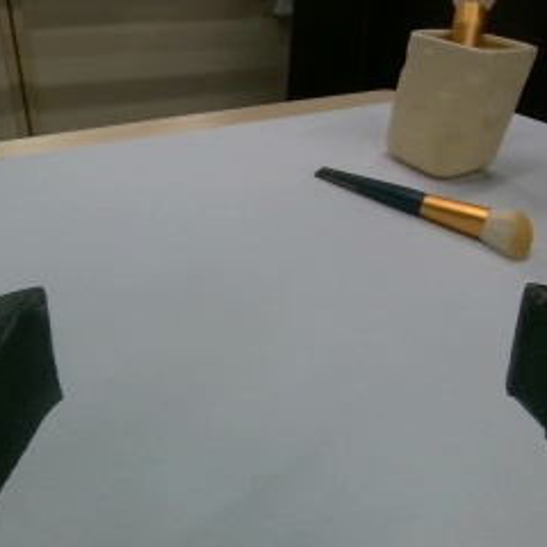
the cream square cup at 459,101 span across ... 9.6 cm
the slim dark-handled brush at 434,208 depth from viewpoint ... 35.9 cm
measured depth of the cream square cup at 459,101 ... 39.0 cm
